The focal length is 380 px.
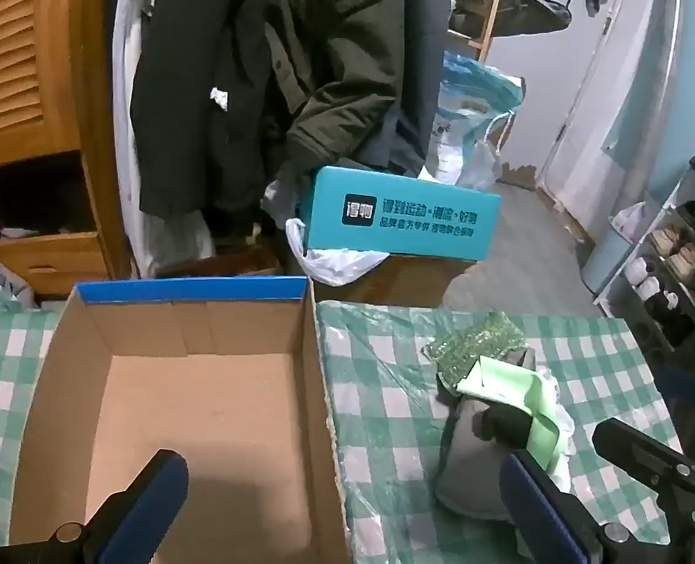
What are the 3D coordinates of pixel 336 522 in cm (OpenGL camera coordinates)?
(-0.7, -14.3, -19.1)

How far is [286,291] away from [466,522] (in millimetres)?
282

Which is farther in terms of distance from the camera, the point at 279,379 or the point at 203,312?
the point at 279,379

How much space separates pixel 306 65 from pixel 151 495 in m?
0.653

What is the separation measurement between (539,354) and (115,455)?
1.763 feet

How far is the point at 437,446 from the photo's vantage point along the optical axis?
357 millimetres

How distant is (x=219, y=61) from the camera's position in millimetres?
492

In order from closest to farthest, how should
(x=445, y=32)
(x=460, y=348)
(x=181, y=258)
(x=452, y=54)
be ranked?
(x=460, y=348)
(x=445, y=32)
(x=452, y=54)
(x=181, y=258)

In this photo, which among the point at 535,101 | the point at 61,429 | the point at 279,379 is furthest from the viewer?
the point at 535,101

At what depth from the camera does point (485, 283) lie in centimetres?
117.6

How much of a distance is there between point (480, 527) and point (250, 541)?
0.223 meters

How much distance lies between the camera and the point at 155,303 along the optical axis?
0.311m

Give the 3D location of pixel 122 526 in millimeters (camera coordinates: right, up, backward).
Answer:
(-50, -52, -59)

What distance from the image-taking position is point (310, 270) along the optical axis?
0.611 m

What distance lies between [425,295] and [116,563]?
76.3 cm

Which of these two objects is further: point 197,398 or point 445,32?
point 445,32

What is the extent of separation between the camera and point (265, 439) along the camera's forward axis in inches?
12.60

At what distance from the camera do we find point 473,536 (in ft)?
0.942

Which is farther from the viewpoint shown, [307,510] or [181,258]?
[181,258]

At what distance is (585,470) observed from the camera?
364 mm

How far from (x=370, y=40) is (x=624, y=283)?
4.079 feet

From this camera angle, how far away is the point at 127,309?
310mm

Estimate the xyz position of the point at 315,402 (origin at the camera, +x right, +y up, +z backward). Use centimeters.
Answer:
(-2.4, -9.2, -27.6)
